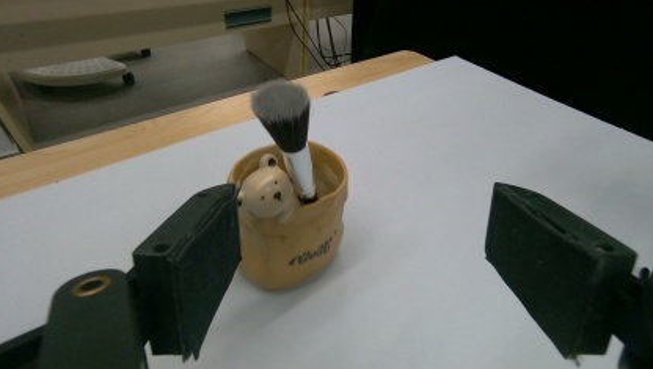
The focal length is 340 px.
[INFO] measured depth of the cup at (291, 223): 0.201 m
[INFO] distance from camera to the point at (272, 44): 1.831 m
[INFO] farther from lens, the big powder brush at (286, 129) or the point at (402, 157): the point at (402, 157)
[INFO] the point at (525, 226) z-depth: 0.082 m
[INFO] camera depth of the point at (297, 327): 0.225 m
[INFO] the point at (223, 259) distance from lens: 0.085 m
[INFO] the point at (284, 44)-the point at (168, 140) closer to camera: the point at (168, 140)
